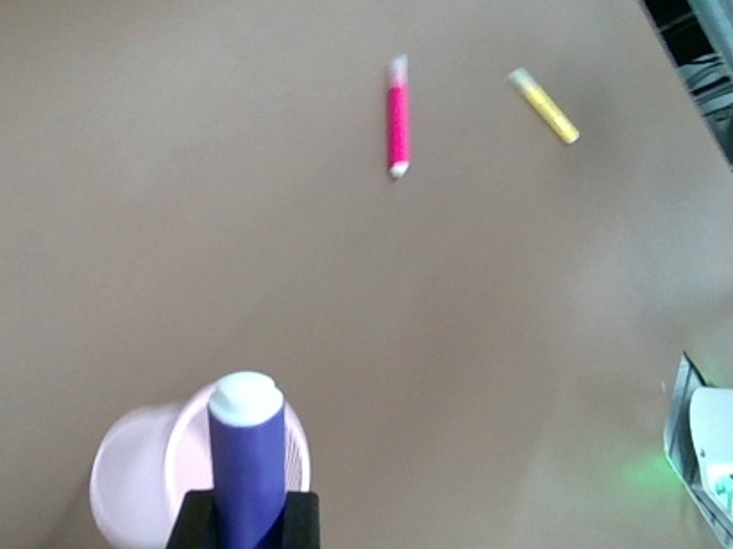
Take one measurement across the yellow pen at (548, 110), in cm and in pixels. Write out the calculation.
Physical span ≈ 10.6 cm
Endpoints: (515, 72), (575, 141)
Apparent span = √((575 − 515)² + (141 − 72)²) = 91 px
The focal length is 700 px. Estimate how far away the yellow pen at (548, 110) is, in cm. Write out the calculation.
Depth = focal length × physical span / apparent span = 700 × 10.6 / 91 = 81.5 cm
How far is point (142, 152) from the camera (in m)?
0.46
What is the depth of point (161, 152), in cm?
46.5
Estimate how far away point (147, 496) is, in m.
0.36
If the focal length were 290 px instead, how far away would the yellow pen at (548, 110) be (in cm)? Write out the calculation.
Depth = focal length × physical span / apparent span = 290 × 10.6 / 91 = 33.8 cm
